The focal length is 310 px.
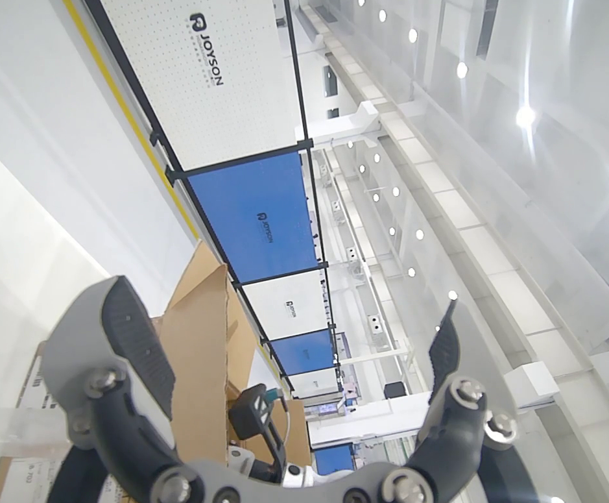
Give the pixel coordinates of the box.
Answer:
(199, 331)

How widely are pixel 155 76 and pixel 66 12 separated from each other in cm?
52.3

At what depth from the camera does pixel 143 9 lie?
1.738 metres

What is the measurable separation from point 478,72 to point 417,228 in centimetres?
309.3

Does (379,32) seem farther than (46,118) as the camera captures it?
Yes

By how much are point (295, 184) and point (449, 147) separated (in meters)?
4.854

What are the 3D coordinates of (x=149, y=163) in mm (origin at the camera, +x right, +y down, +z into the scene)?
(-1053, -598, 2107)

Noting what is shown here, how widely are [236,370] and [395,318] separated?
23.524ft

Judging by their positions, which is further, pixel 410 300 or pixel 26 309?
pixel 410 300

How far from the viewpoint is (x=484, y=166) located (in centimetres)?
556.8

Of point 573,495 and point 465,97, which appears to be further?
point 465,97

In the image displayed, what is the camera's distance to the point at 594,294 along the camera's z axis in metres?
4.051

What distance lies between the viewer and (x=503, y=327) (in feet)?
17.319

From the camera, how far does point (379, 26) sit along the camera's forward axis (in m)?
7.635

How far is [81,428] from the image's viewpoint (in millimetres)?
72

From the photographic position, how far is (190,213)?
8.687 feet

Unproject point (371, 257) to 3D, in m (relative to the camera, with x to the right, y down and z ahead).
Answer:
(1.653, 0.154, 7.769)

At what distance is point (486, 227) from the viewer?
223.30 inches
